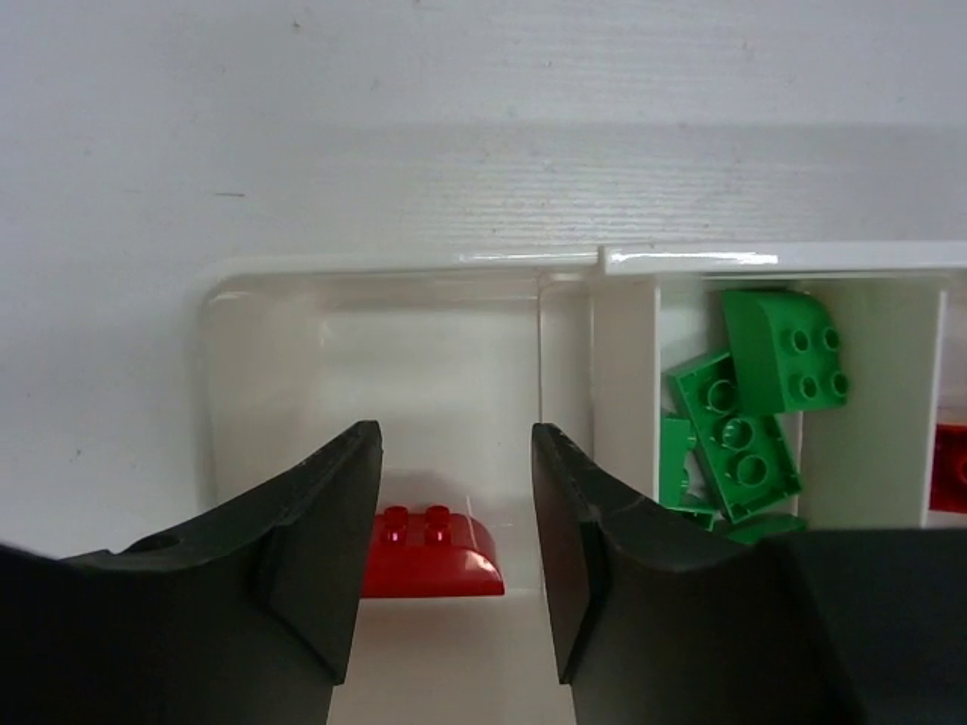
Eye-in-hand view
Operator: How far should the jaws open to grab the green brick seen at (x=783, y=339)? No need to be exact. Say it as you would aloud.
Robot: four centimetres
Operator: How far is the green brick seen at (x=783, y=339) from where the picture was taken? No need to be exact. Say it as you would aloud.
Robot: twenty centimetres
